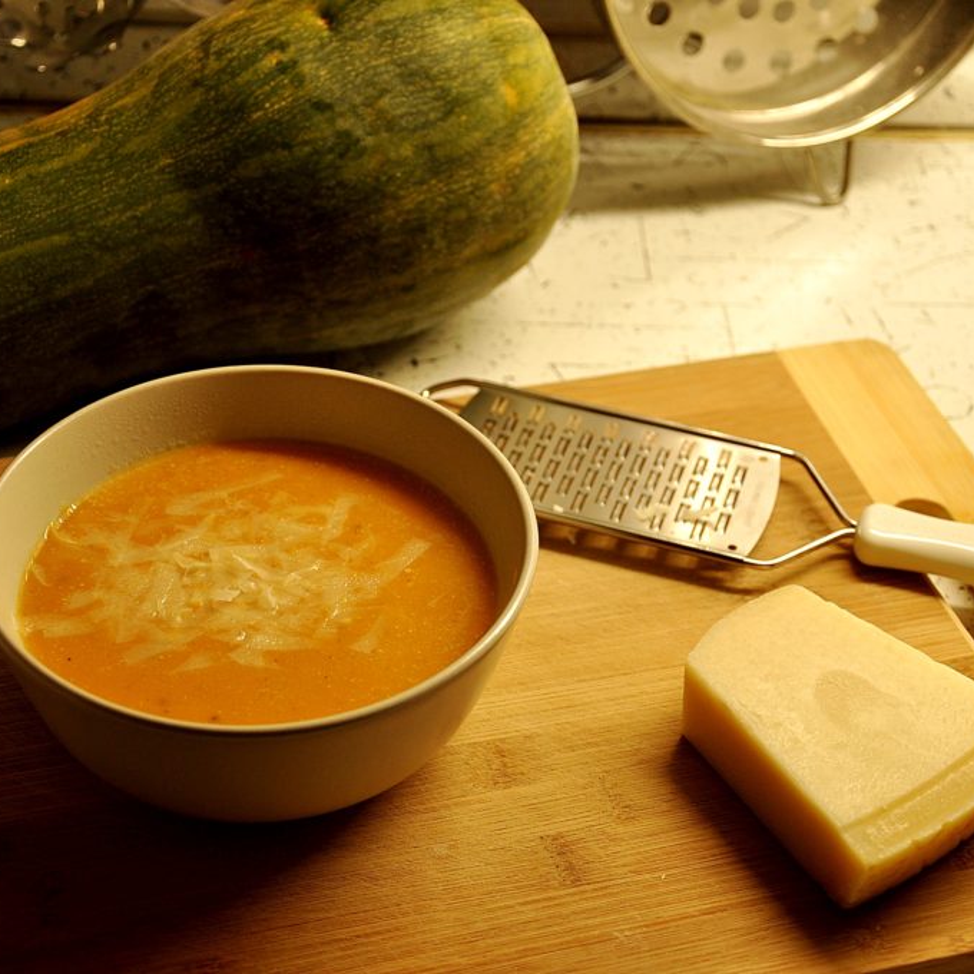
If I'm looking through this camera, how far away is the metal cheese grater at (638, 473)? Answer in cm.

61.1 cm

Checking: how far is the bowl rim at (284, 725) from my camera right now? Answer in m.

0.455 m

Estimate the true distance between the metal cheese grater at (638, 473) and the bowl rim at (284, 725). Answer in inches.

7.5 in

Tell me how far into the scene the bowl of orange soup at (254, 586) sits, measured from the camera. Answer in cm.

51.8 cm

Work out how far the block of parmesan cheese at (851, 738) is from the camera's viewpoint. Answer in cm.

50.6 cm

